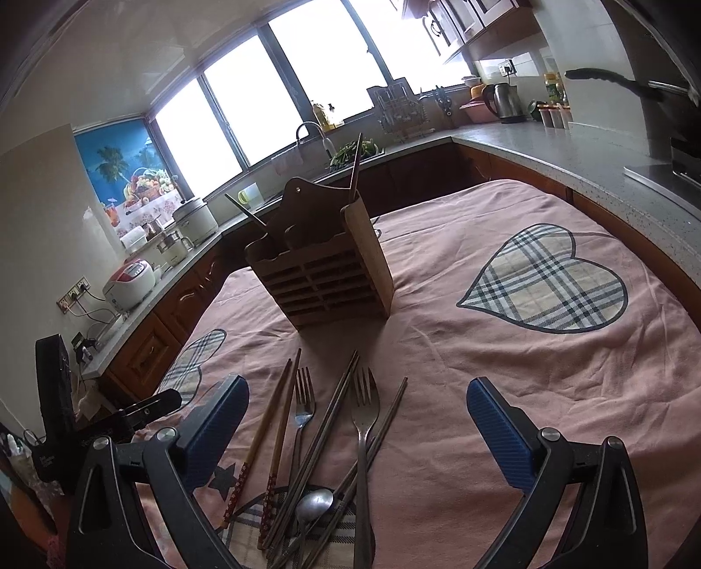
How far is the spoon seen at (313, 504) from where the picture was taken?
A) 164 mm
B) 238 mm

A

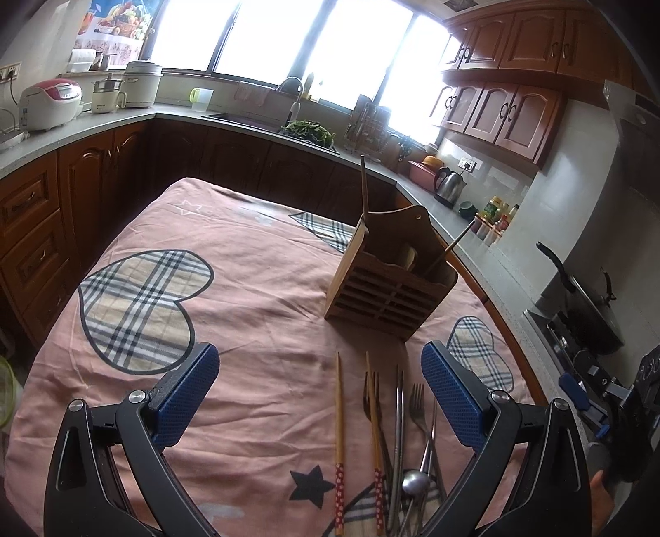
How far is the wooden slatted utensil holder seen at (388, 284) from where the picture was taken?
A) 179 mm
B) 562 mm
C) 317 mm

C

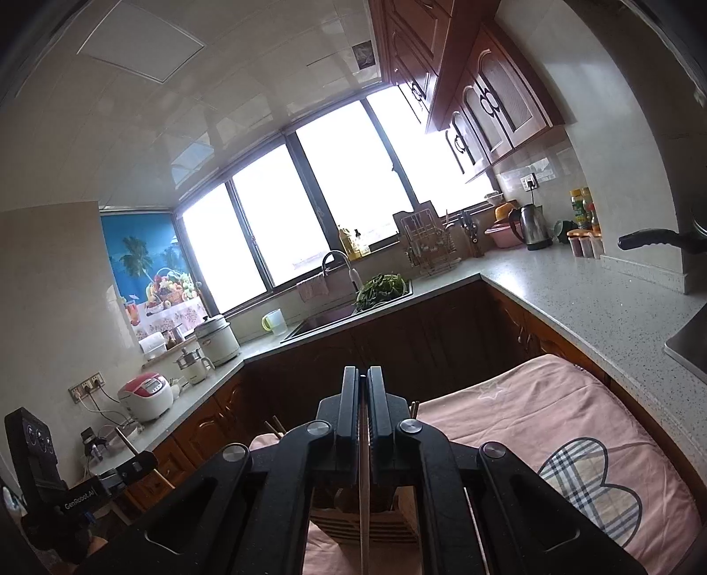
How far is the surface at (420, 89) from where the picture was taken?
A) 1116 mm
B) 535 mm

A

